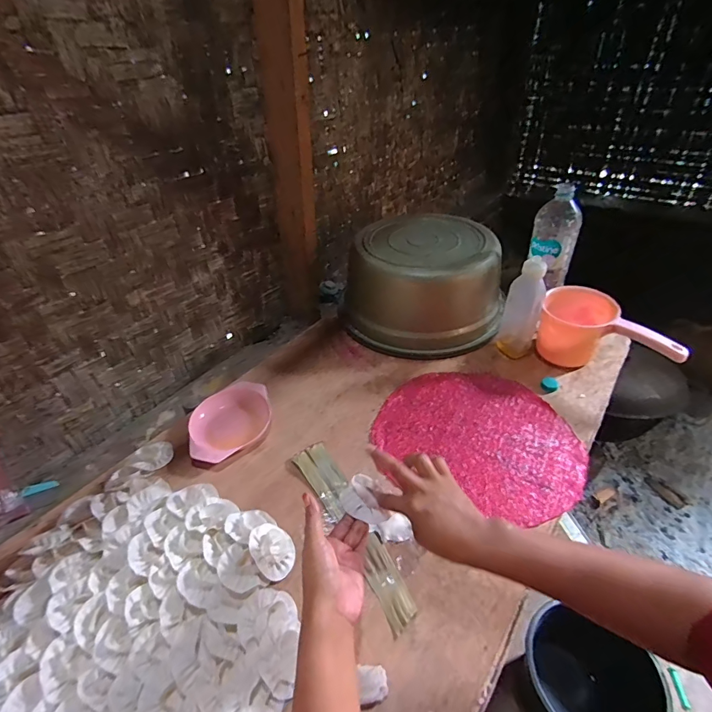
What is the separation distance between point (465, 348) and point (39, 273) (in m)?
0.805

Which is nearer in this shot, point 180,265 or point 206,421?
point 206,421

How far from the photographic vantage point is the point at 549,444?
0.703m

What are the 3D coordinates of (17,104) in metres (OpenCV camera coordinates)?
(-0.469, -0.349, 0.561)

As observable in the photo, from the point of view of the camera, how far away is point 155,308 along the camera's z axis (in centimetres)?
86.0

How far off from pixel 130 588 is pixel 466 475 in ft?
1.658

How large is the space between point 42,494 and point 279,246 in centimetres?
72.9

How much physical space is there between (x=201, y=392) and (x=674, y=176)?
193.7cm

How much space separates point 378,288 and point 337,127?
18.26 inches

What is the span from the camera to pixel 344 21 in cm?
90.9

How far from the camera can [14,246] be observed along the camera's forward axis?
0.625 m

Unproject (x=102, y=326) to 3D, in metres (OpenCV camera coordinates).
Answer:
(-0.490, -0.058, 0.781)

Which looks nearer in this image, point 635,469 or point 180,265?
point 180,265

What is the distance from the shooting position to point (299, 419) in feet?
2.569

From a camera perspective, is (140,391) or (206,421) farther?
(140,391)

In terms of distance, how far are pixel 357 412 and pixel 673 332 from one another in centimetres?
177.6

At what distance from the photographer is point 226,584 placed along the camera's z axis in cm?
52.1

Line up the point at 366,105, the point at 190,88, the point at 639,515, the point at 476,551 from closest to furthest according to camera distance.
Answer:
1. the point at 476,551
2. the point at 190,88
3. the point at 366,105
4. the point at 639,515

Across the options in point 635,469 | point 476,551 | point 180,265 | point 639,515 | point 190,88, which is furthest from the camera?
point 635,469

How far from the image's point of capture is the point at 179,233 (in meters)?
0.834

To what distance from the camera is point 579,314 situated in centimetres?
87.9

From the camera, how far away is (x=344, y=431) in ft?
2.472

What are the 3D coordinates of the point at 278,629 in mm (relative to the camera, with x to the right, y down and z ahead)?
(-95, 334, 493)
